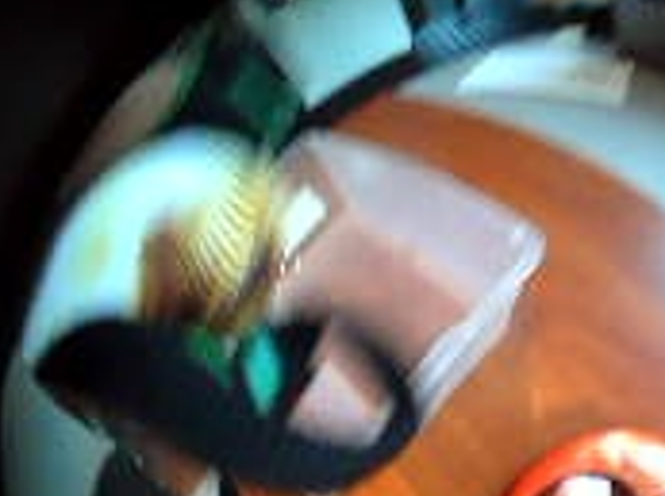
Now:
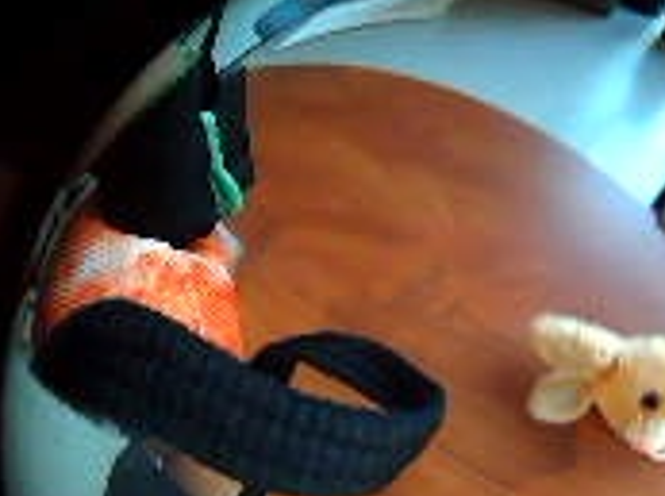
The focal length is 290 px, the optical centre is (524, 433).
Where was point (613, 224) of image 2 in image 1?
out of view
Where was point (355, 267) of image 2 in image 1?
[606, 367]
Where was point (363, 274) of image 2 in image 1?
[612, 376]
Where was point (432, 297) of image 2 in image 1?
[664, 407]
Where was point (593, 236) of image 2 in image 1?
out of view
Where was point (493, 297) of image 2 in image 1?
out of view
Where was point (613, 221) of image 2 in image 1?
out of view
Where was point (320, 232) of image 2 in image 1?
[574, 326]
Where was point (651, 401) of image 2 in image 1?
out of view
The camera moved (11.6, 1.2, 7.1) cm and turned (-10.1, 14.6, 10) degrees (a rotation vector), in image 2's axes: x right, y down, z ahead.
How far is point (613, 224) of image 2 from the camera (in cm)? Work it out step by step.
Match in image 1: out of view, so can't triangulate
Depth by eye: about 20.9 cm
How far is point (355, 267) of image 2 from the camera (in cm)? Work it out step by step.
Match in image 1: (606, 367)
Lens distortion: too large to triangulate
Depth by eye: about 17.3 cm
